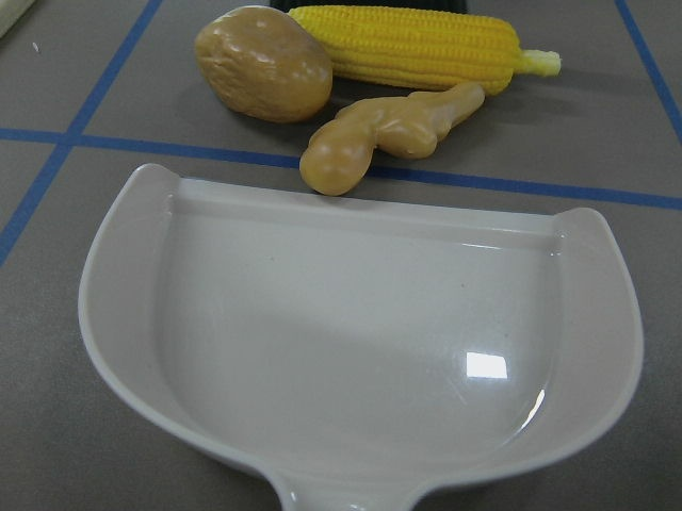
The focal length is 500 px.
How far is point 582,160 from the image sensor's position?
31.6cm

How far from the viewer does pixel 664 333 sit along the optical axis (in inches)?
9.65

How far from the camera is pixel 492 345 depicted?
23.4 cm

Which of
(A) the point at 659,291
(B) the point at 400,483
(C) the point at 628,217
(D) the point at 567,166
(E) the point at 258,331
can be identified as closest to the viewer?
(B) the point at 400,483

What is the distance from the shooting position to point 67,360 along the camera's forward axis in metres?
0.222

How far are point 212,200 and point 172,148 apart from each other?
0.192 feet

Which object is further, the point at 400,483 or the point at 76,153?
the point at 76,153

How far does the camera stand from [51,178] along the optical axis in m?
0.286

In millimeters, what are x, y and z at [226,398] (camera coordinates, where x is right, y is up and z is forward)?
(-50, -61, 215)

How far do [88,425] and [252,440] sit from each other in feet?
0.225

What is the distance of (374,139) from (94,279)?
166 mm

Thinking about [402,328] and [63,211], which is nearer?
[402,328]

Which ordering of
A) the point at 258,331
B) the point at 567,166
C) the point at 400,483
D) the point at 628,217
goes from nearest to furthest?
the point at 400,483 < the point at 258,331 < the point at 628,217 < the point at 567,166

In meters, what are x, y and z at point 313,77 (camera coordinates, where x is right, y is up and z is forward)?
(-0.017, 0.110, 0.301)

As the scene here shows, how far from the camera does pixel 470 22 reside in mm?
325

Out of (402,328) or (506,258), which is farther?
(506,258)

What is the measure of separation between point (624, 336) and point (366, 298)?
11.3 centimetres

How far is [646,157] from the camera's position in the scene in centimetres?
32.1

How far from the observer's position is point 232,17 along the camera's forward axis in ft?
0.988

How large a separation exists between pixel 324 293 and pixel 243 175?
9.6 cm

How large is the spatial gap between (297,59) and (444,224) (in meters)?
0.132

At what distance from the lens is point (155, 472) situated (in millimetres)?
197

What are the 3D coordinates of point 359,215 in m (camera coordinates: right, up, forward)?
(0.010, 0.024, 0.273)
